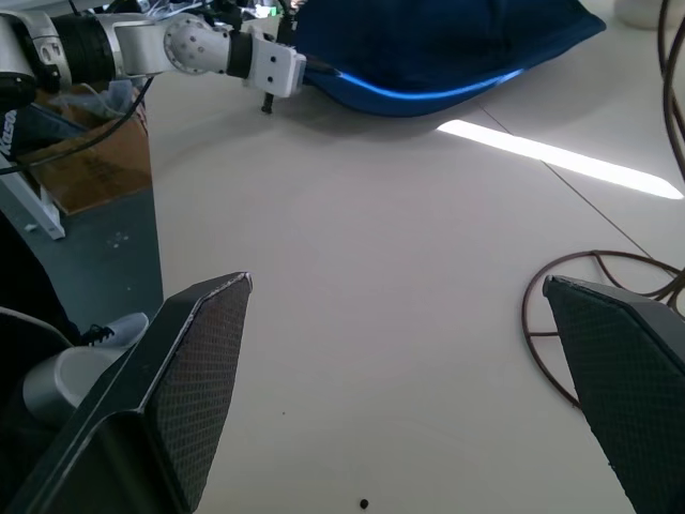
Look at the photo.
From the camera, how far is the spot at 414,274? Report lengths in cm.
35.2 centimetres.

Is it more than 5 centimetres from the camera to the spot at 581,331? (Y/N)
Y.

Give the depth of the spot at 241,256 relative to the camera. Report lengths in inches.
15.0 inches.

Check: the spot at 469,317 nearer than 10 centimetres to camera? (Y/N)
N.

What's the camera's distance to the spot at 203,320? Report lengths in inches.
2.9 inches.

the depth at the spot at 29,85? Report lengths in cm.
34.7 centimetres.

